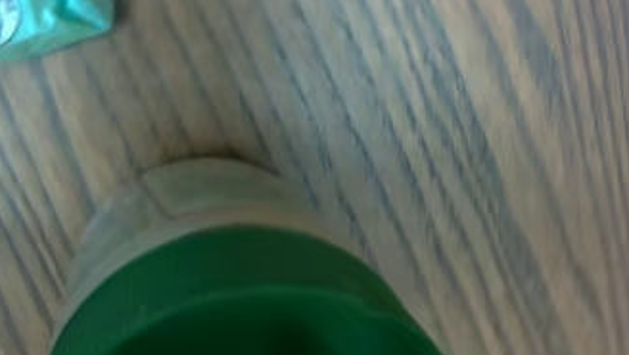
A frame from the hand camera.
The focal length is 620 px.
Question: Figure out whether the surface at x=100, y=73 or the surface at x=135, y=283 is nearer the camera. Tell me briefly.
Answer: Going with the surface at x=135, y=283.

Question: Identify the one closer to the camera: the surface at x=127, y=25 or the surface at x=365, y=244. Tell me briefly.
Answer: The surface at x=127, y=25, by the look of it.

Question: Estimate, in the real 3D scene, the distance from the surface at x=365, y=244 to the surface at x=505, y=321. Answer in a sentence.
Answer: I'd say 52 mm.

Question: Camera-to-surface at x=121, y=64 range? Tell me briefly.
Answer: 146 mm from the camera.

